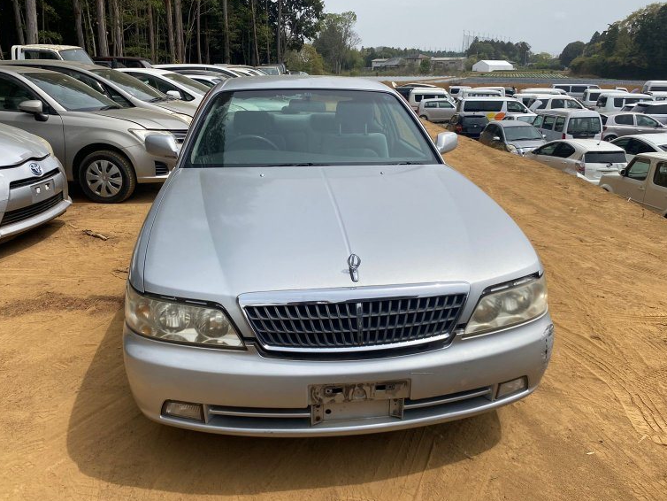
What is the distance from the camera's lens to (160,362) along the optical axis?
2376mm

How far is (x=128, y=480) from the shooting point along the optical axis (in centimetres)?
259

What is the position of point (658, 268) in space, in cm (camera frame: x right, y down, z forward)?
(321, 18, 565)

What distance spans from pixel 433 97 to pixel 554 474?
92.1 feet

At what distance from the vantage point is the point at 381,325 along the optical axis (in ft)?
7.78

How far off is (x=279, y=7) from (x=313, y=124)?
58992 millimetres

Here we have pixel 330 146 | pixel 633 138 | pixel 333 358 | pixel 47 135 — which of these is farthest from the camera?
pixel 633 138

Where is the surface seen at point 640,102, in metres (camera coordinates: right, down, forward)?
(13.98, -6.74, 26.10)

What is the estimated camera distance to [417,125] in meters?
4.17

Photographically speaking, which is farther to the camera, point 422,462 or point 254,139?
point 254,139

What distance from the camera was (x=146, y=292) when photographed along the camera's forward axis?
2.46 meters

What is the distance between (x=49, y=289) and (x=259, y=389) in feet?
10.2

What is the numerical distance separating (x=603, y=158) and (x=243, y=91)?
1128 cm

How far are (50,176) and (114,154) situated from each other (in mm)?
1598

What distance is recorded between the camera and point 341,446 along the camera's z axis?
111 inches

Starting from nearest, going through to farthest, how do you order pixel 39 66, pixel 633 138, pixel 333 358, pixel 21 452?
pixel 333 358, pixel 21 452, pixel 39 66, pixel 633 138

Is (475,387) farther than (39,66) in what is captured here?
No

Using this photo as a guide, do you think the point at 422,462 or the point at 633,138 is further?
the point at 633,138

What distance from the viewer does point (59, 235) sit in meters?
6.05

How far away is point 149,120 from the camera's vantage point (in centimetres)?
784

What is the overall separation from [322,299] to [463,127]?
834 inches

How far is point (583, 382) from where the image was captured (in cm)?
349

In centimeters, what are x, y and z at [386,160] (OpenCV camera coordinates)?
(35, -60, 387)
